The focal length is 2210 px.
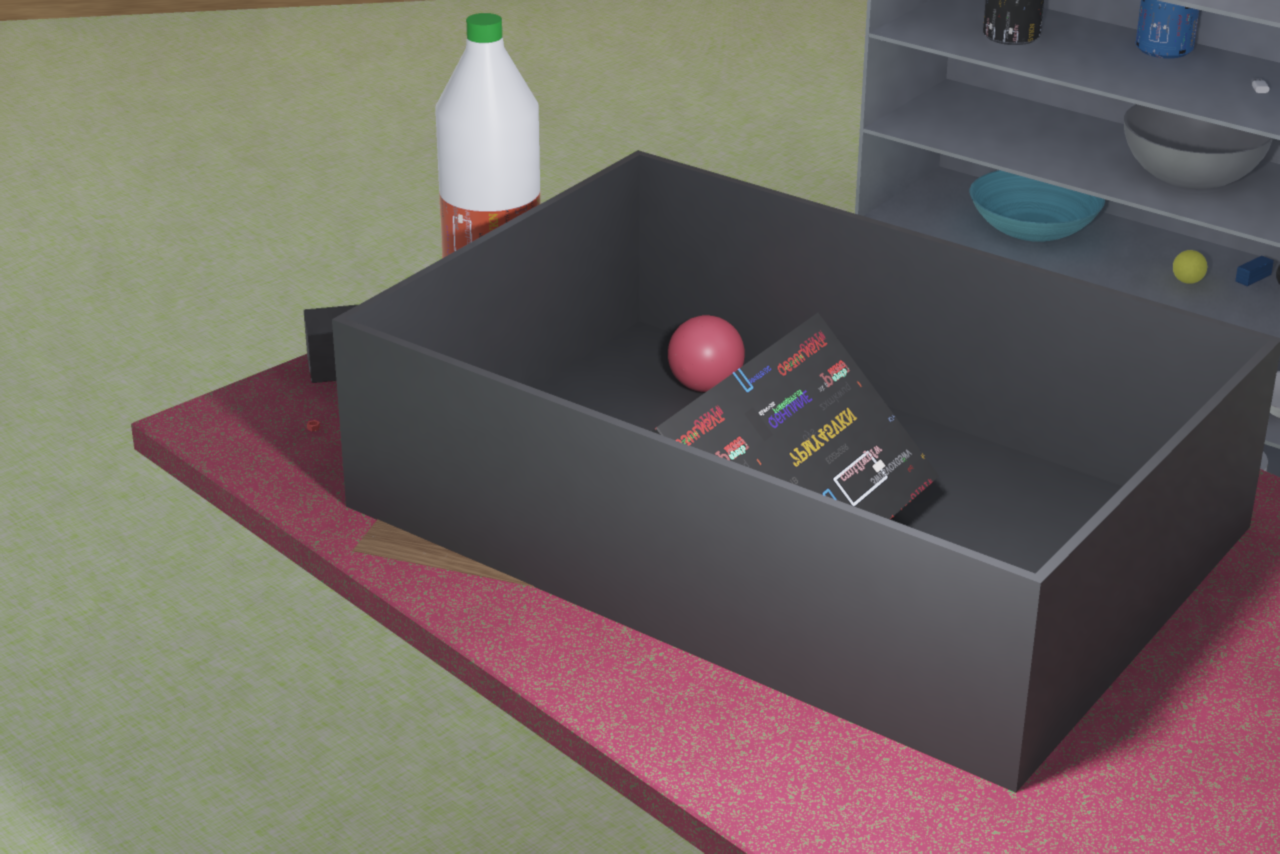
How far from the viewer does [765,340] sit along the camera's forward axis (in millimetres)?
1961

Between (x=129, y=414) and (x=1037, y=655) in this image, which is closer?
(x=1037, y=655)

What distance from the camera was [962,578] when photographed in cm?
142.2

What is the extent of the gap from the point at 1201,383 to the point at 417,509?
2.027 feet

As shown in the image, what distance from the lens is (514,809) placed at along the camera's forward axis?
93.38 inches

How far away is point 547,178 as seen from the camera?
378.6 centimetres

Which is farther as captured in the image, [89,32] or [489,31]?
[89,32]

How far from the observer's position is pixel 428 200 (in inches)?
145.93

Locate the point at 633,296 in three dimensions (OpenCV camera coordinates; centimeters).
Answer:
(-0.6, -12.0, 202.1)

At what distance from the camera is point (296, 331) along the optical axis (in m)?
3.30

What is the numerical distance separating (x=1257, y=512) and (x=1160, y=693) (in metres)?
0.27

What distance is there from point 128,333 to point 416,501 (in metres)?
1.70

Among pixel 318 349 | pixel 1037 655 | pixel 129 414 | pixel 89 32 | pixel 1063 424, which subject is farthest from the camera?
pixel 89 32

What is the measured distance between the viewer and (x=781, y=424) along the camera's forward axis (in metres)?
1.65

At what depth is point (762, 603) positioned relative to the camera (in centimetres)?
153.9

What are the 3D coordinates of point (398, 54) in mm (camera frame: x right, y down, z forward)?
(-469, -723, 4284)

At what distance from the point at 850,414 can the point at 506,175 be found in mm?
386
